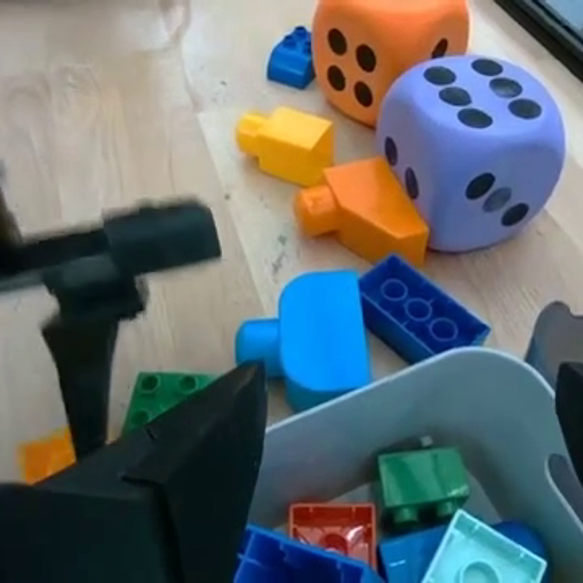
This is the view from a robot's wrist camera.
Scanning sideways across the image, starting from which edge, right or left, would the green block at (x=425, y=491) turn up sooner? Format: JSON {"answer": "right"}
Is it false that the green block at (x=425, y=491) sits right of the photo's centre? Format: JSON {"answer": "no"}
If someone looks at this photo as it is, which side, left or right, should they search for the blue block at (x=415, y=316)? Format: JSON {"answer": "right"}
